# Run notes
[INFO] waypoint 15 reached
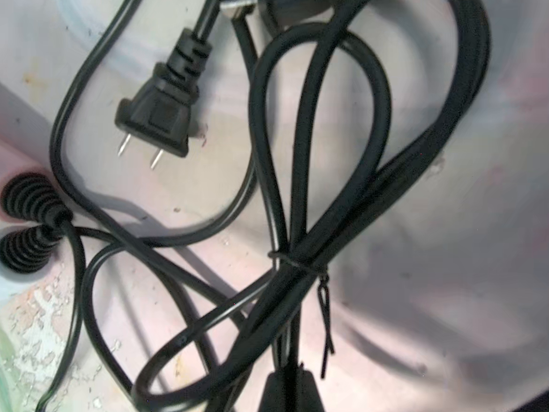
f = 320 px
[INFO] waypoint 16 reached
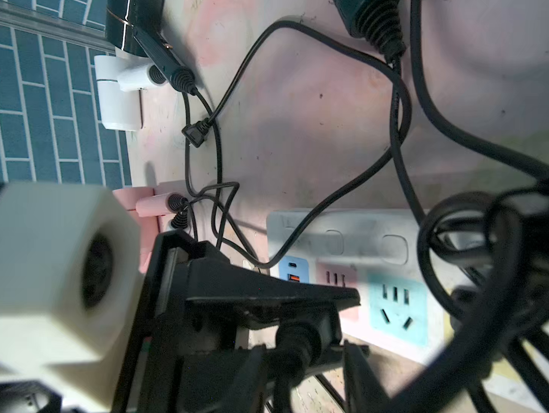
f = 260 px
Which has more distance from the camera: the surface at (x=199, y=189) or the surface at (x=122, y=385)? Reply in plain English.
The surface at (x=199, y=189) is more distant.
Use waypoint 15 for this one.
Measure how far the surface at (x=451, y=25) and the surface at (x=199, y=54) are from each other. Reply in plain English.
Around 0.081 m, point to point.
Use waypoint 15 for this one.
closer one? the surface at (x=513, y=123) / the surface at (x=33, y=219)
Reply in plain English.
Should be the surface at (x=513, y=123).
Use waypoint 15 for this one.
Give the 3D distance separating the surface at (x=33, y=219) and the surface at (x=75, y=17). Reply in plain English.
~0.096 m
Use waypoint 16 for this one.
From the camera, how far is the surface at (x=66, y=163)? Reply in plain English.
The camera is 0.644 m from the surface at (x=66, y=163).
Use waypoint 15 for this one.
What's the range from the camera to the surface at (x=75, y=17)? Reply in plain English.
Roughly 0.157 m from the viewpoint.
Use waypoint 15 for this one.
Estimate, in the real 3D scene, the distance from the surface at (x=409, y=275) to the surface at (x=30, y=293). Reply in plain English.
I'd say 0.234 m.
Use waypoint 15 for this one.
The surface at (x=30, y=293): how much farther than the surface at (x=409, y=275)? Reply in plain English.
The surface at (x=30, y=293) is farther by 0.110 m.
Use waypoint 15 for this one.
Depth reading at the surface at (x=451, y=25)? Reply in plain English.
Somewhere near 0.086 m.
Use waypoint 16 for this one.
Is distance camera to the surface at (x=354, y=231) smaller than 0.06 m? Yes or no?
No.
